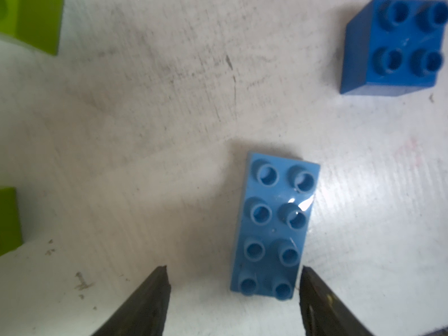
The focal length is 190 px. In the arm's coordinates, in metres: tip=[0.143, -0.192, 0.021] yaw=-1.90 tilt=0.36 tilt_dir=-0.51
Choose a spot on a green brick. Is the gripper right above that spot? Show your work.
Green brick: pixel (26, 20)
Spot straight below the gripper: (234, 276)
Gap right in the image: about -0.084 m
Gap up in the image: about 0.110 m
Image right, in the arm's axes = (cos(yaw), sin(yaw)) = (cos(-1.90), sin(-1.90)) = (-0.323, -0.946)
Image up, in the arm's axes = (-sin(yaw), cos(yaw)) = (0.946, -0.323)
Move = gap right * image right + gap up * image up = -0.084 * (-0.323, -0.946) + 0.110 * (0.946, -0.323) = (0.131, 0.044) m
New position = tip + move = (0.143, -0.192) + (0.131, 0.044) = (0.274, -0.148) m
Distance to move = sqrt(0.131^2 + 0.044^2) = 0.138 m
Lined up (within 0.02 m)? 0.138 >= 0.02, so no
